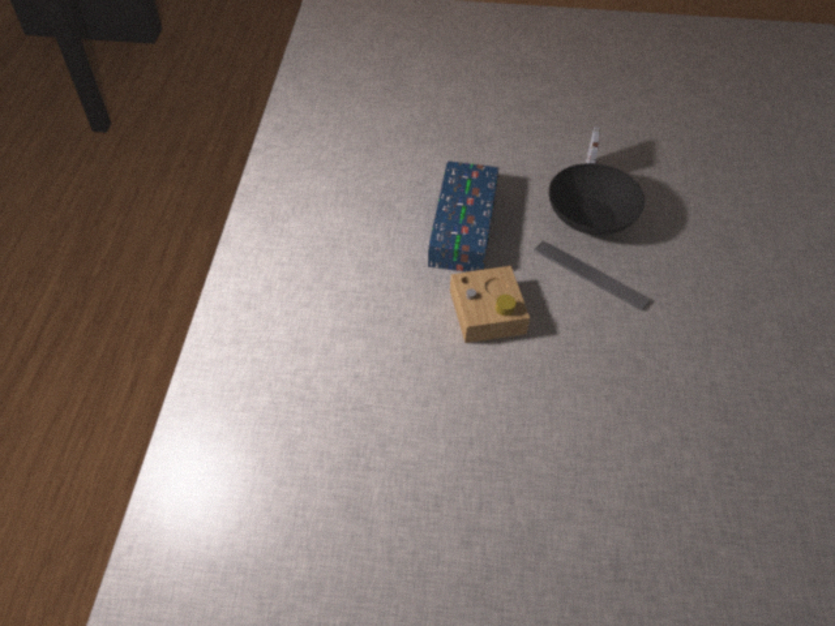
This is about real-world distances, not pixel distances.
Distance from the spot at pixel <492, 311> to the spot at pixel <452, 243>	5 inches
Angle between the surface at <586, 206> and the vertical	90 deg
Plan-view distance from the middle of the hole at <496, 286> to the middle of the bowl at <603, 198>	9 inches
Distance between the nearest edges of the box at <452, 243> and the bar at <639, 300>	3 inches
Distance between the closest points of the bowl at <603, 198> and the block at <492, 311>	5 inches
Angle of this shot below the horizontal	52 deg
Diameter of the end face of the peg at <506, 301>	1 inch
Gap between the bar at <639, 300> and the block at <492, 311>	3 inches
